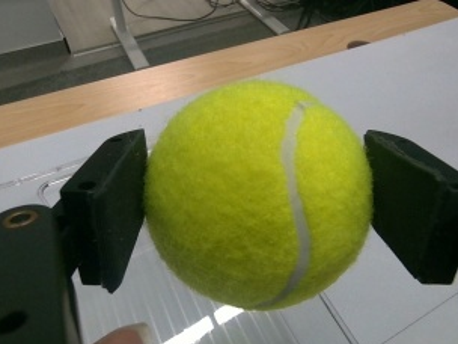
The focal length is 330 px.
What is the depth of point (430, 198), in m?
0.08
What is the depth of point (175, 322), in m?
0.22
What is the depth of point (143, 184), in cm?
10.4
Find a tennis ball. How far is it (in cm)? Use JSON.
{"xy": [256, 190], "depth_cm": 8.1}
